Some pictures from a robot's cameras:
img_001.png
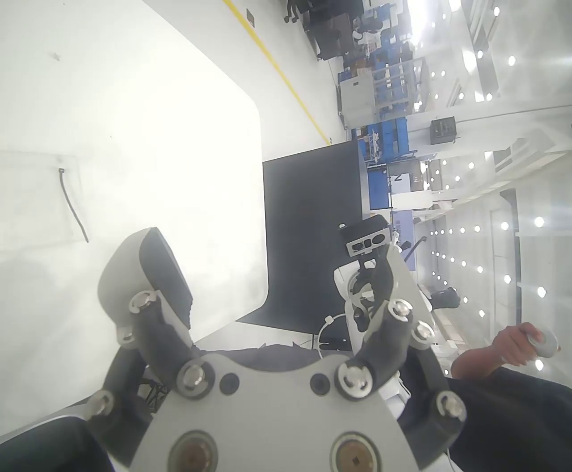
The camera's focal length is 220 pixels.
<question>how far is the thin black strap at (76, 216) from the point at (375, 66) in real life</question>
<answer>About 6.17 m</answer>
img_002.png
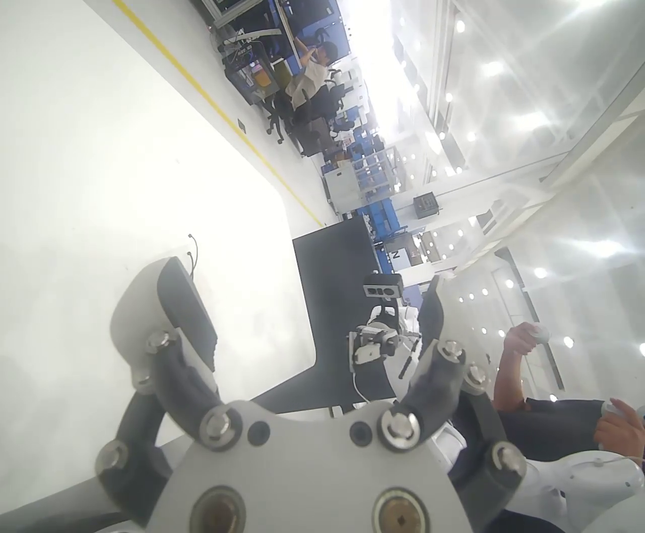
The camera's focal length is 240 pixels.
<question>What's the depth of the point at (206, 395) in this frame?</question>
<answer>About 0.07 m</answer>
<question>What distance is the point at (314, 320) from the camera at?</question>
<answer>About 1.02 m</answer>
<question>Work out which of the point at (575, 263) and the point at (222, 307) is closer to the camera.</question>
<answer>The point at (222, 307)</answer>
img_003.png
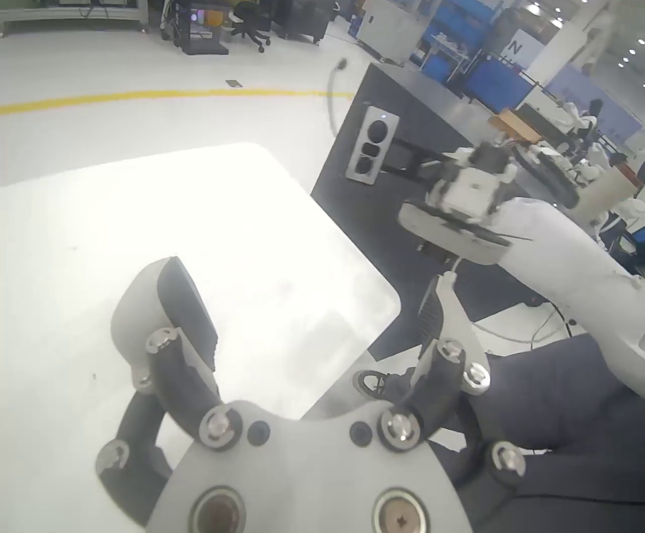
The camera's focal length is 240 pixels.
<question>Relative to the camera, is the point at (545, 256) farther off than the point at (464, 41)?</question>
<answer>No</answer>
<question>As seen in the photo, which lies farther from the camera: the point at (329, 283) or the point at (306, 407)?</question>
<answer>The point at (329, 283)</answer>
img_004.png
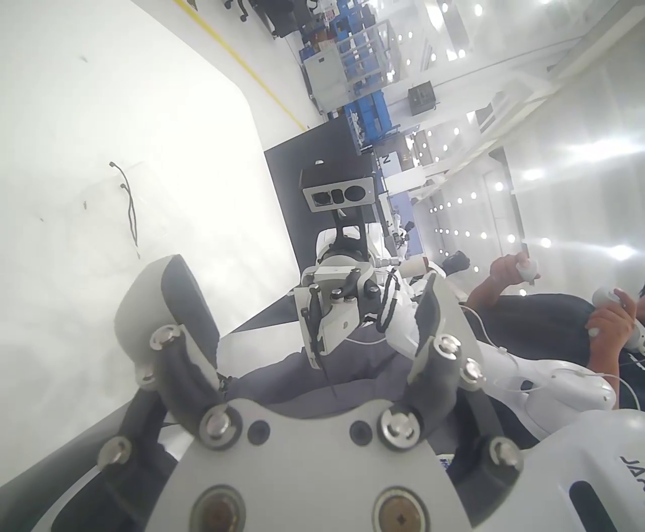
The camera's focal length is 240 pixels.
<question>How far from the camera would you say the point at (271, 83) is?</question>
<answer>About 3.02 m</answer>
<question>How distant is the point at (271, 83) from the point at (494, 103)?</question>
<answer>About 4.47 m</answer>
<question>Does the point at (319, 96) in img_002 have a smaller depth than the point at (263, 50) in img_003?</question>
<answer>No</answer>
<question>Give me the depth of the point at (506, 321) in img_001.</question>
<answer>About 4.39 m</answer>
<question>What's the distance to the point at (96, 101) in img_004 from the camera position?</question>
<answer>About 0.28 m</answer>
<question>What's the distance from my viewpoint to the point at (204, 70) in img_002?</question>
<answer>About 2.02 m</answer>
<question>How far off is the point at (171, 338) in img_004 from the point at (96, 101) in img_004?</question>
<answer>About 0.39 m</answer>
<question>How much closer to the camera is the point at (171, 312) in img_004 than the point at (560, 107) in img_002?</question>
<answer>2.65 m</answer>
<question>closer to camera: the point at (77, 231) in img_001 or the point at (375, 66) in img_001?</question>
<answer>The point at (77, 231) in img_001</answer>
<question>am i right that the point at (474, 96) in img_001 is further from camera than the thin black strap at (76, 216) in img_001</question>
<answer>Yes</answer>
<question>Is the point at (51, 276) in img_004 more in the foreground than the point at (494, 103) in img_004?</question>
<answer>Yes</answer>
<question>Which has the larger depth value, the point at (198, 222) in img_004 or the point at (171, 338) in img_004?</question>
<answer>The point at (198, 222) in img_004</answer>
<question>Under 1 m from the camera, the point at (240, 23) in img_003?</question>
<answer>No</answer>
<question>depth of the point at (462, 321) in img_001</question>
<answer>About 5.28 m</answer>
